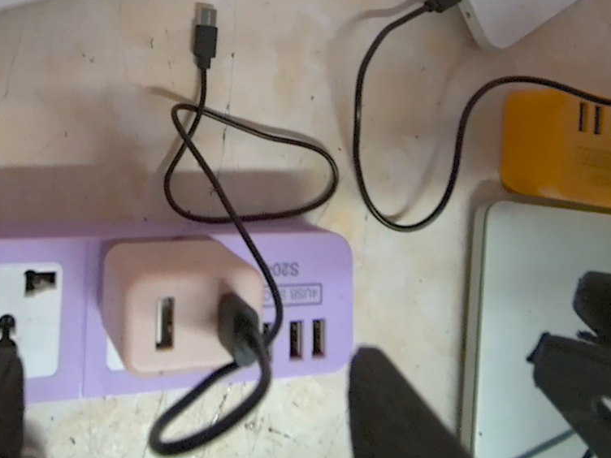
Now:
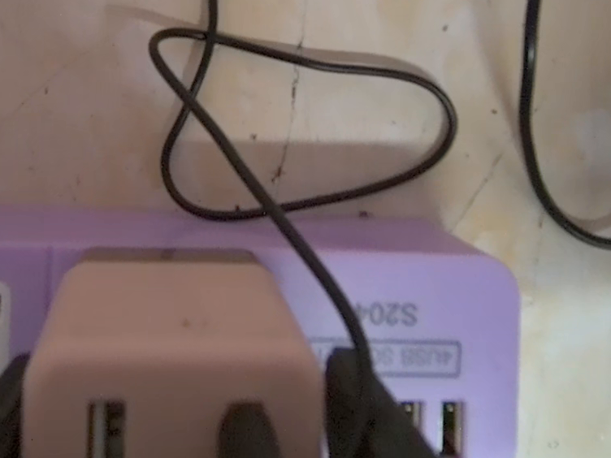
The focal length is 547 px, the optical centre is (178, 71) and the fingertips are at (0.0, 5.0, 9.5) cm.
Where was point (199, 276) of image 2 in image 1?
[193, 245]
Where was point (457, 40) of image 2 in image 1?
[319, 105]
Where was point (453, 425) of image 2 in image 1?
[318, 335]
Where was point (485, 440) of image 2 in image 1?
[335, 343]
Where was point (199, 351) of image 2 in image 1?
[206, 272]
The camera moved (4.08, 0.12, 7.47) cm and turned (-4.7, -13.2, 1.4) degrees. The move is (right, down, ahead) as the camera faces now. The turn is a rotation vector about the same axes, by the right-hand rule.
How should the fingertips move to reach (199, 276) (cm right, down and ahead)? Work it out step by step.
Same point in image 1: (193, 245)
Lens distortion: small
With the camera's turn undone = (193, 245) rotated by (4.7, 13.2, -1.4) degrees = (324, 200)
Disparity in x = 324 - 199 = 125 px
Pixels from centre = 324 - 178 = 146 px
Depth = (focal length * move right - pixels from centre * move ahead) / disparity = (547 * 4.08 - 146 * 7.47) / 125 = (2231.76 - 1090.62) / 125 = 1141.14 / 125 = 9.1 cm
Right of the camera: about 0.4 cm
Down from the camera: about 3.2 cm
Offset = (right, down, depth) - fingertips = (0.4, 3.2, 9.1) - (0.0, 5.0, 9.5) = (0.4, -1.8, -0.4) cm
Between the fingers? no
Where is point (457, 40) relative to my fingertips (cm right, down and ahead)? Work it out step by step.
Same point in image 1: (319, 105)
Lens distortion: small, but non-square pixels can throw off triangulation
Depth by eye: about 14.9 cm
Right of the camera = (x - centre x) * depth / focal length = (457 - 178) * 14.9 / 547 = 7.6 cm
Down from the camera = (y - centre y) * depth / focal length = (40 - 71) * 14.9 / 547 = -0.8 cm
Offset = (right, down, depth) - fingertips = (7.6, -0.8, 14.9) - (0.0, 5.0, 9.5) = (7.6, -5.8, 5.4) cm
Between the fingers? no
